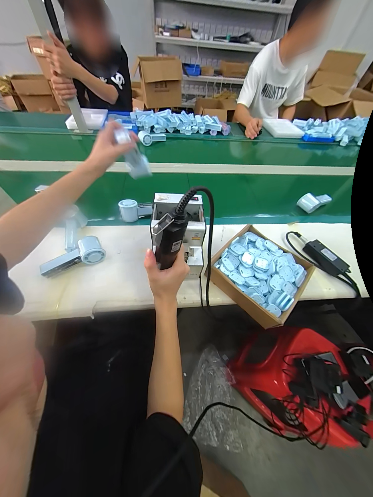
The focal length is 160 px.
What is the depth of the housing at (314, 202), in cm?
63.8
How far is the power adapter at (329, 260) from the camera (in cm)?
48.6
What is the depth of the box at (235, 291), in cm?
43.9
